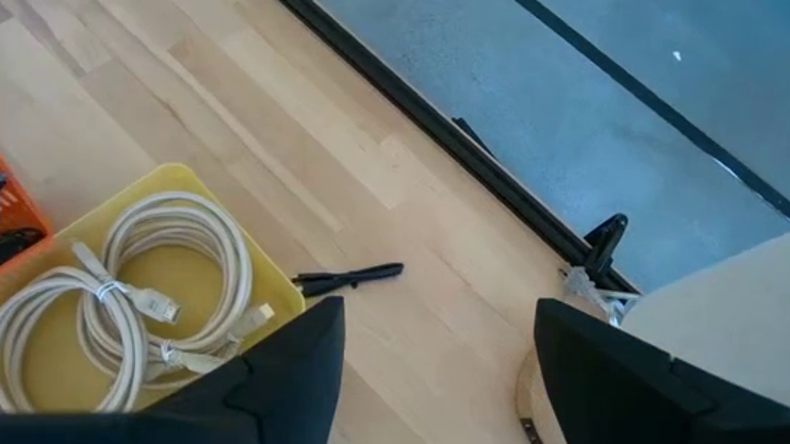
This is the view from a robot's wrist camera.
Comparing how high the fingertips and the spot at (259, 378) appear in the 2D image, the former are higher.
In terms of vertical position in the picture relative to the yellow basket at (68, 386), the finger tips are further up.
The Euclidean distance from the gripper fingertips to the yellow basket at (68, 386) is 42.6 centimeters.
